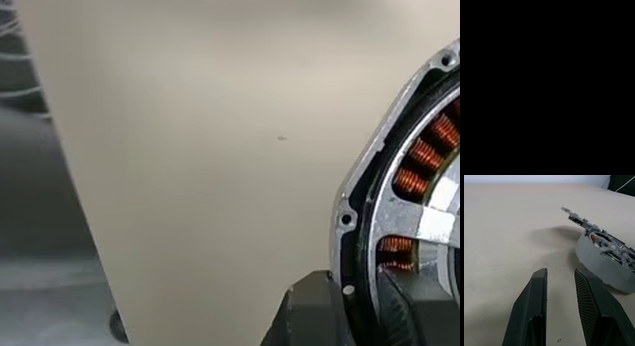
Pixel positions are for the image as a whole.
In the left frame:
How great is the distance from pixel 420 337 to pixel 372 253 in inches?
1.00

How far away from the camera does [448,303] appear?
7.1 centimetres

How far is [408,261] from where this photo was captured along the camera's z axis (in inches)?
3.55

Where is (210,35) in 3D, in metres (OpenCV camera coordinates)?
(-0.005, -0.036, 0.150)

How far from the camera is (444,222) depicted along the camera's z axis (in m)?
0.09

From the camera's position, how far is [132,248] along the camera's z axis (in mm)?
141

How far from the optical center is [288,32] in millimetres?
148

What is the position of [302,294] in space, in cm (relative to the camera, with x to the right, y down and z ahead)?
(1.1, 1.8, 7.7)

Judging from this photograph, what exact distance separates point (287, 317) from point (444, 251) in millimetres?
32

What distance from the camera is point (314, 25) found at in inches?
5.84

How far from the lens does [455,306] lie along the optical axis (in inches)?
2.75

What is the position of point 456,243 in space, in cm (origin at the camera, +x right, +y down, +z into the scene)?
(3.8, 1.2, 8.5)

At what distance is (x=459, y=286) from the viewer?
86mm

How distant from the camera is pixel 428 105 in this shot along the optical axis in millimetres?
92
